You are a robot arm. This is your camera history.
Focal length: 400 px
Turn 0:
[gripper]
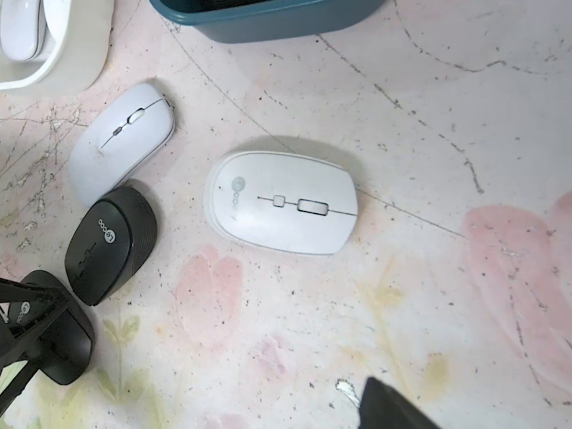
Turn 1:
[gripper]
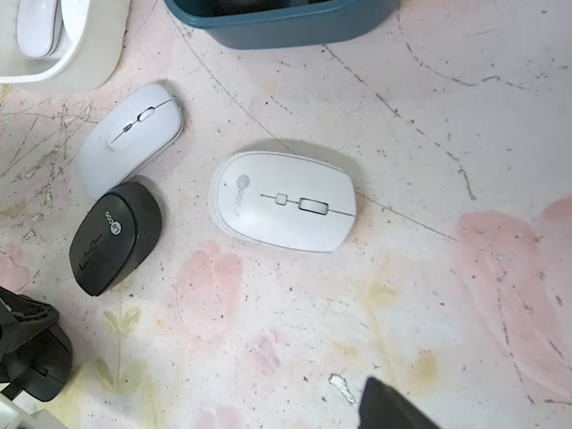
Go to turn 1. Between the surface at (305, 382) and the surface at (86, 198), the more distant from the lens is the surface at (86, 198).
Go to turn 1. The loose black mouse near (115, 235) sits 289 millimeters from the camera.
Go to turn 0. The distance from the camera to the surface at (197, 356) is 290 millimeters.
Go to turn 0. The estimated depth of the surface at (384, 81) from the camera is 270 millimeters.
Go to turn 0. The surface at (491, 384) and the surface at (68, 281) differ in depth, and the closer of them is the surface at (491, 384).
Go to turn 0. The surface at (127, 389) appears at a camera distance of 302 millimeters.
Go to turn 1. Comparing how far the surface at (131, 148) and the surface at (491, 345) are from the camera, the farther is the surface at (131, 148).
